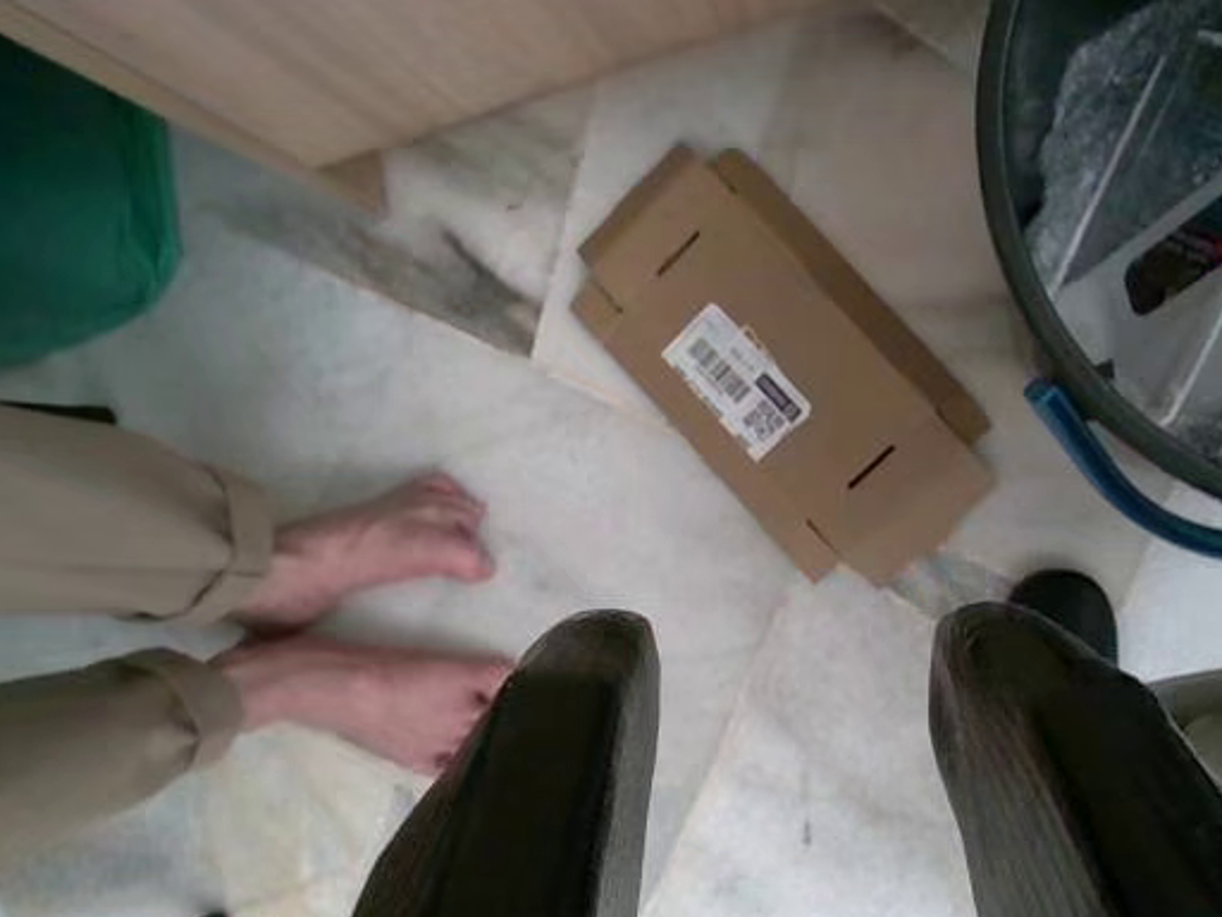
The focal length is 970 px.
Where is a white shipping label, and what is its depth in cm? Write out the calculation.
Position in the image: (714, 357)
Opposite edges: (689, 325), (785, 435)
Apparent size = √((785 - 689)² + (435 - 325)²) = 146 px
Physical size ≈ 9.6 cm
Distance from the camera = focal length × physical size / apparent size = 970 × 9.6 / 146 = 63.8 cm
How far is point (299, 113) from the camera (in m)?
0.531
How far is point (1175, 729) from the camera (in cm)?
7.1
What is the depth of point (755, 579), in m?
0.642
